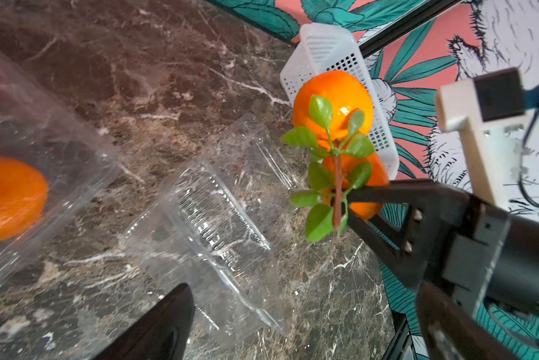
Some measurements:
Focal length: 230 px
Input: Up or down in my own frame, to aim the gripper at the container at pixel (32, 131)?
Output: Up.
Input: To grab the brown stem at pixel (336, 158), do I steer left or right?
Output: Right.
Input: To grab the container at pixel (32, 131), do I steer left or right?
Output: Left.
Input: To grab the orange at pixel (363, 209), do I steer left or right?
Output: Right.
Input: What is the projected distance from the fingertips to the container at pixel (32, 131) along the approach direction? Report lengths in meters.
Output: 0.130 m.
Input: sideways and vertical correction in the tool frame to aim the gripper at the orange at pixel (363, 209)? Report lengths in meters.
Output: Right by 0.047 m, down by 0.021 m.
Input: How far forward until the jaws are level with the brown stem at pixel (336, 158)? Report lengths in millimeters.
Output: 86 mm.
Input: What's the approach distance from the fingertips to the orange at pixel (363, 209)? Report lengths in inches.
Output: 3.2 in.
